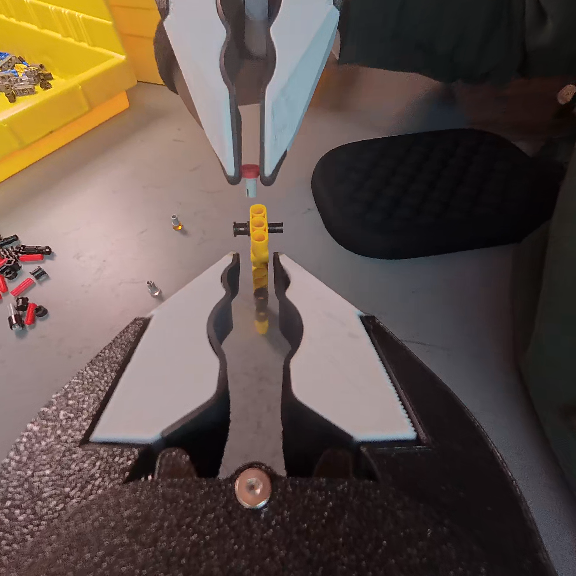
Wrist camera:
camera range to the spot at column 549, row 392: 17.4 cm
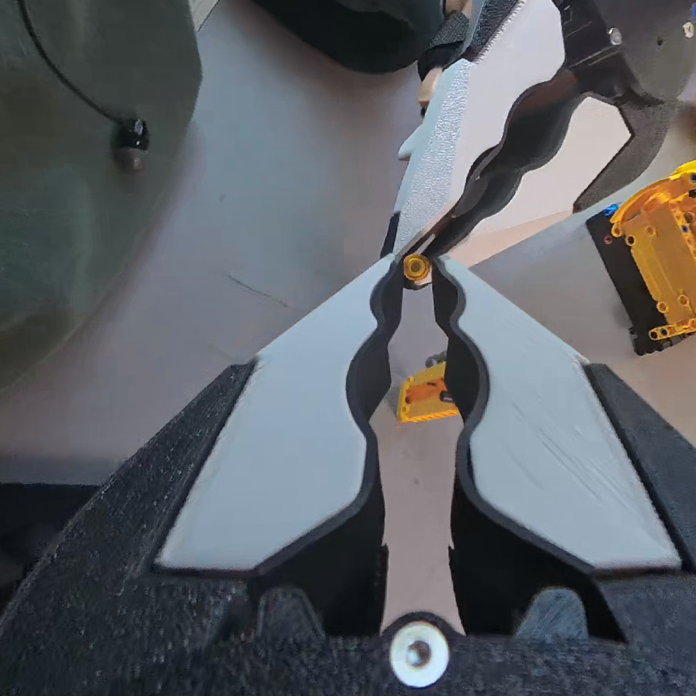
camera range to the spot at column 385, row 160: 32.1 cm
